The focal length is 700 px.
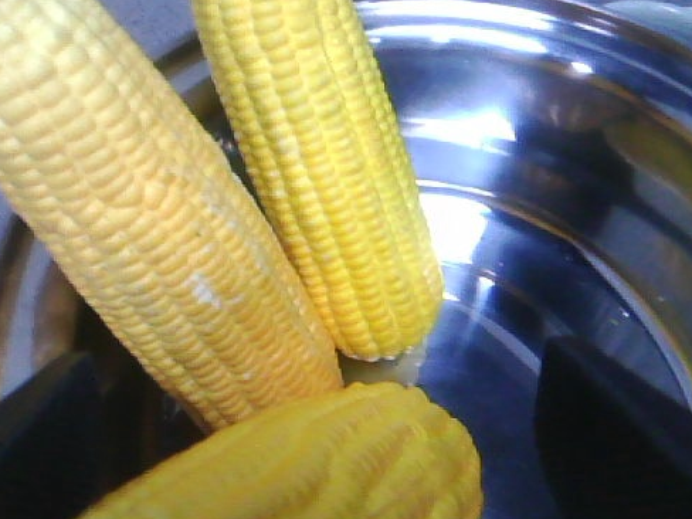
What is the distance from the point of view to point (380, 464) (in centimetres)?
14.9

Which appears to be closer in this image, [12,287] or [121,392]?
[12,287]

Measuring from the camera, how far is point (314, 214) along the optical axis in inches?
8.21

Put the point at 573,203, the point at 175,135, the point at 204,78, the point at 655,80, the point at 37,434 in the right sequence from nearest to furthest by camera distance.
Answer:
the point at 37,434 → the point at 175,135 → the point at 204,78 → the point at 655,80 → the point at 573,203

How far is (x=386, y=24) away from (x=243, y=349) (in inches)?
4.91

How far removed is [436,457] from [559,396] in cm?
7.2

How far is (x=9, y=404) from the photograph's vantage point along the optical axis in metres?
0.10

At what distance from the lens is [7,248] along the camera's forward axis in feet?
0.57

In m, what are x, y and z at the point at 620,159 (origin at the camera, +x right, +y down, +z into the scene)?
(0.097, -0.036, 0.251)

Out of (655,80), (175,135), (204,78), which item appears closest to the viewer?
(175,135)

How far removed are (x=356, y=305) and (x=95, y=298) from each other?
0.278 feet

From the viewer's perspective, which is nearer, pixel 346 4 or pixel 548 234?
pixel 346 4

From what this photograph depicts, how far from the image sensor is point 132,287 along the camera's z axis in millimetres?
162

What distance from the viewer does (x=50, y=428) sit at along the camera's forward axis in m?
0.10

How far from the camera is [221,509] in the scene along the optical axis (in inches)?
4.23

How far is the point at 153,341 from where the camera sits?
7.00 inches

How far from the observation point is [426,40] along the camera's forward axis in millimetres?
244

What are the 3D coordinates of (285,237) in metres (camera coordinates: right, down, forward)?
(-0.018, -0.007, 0.216)

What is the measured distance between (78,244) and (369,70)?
9.8 centimetres

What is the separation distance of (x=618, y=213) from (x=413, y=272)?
88 millimetres

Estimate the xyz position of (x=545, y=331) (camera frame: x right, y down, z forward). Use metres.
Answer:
(0.078, 0.028, 0.281)

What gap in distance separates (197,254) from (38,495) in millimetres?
77

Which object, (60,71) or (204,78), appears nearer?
(60,71)
